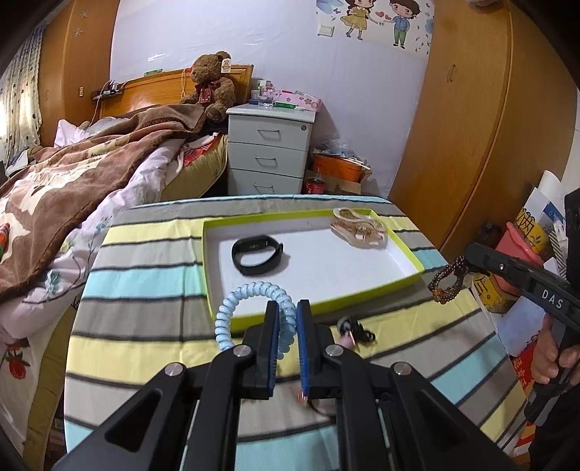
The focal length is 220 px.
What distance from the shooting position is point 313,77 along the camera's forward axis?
3.481 feet

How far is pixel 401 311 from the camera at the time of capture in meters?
0.253

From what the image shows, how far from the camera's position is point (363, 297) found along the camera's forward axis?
0.801ft

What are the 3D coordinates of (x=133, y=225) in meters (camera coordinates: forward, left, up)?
(0.306, 0.254, 0.040)

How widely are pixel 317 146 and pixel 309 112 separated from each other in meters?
0.334

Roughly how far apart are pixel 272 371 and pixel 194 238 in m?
0.271

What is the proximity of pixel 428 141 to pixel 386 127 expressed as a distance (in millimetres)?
390

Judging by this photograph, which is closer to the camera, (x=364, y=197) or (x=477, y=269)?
(x=477, y=269)

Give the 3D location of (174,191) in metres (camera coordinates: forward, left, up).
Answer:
(0.714, 0.406, 0.209)

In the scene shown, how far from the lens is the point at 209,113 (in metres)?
0.895

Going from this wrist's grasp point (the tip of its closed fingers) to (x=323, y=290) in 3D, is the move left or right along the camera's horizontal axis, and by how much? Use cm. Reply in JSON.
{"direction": "right", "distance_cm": 4.5}

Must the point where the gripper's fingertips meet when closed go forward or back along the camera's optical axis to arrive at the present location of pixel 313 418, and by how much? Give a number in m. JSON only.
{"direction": "forward", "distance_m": 0.023}

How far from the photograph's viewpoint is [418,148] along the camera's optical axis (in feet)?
3.273

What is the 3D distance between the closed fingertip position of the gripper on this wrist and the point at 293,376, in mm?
99

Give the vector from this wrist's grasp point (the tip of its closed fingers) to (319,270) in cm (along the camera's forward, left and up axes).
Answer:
(15.6, -4.3, 0.7)

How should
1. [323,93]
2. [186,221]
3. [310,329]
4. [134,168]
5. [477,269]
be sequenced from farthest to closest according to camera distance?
[323,93] > [134,168] > [186,221] > [477,269] > [310,329]

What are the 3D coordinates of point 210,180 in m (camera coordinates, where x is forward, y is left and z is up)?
(0.937, 0.344, 0.312)

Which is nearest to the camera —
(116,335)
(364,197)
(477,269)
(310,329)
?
(310,329)

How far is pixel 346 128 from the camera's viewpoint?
4.062ft

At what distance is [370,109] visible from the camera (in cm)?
113.3

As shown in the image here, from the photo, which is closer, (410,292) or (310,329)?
(310,329)

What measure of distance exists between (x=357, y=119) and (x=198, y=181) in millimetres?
1031

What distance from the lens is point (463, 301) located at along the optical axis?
0.896 feet

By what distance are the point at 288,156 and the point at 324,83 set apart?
0.635 m

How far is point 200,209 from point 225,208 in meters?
0.043

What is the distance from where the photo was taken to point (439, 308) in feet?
0.853

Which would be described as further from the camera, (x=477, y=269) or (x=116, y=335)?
(x=116, y=335)
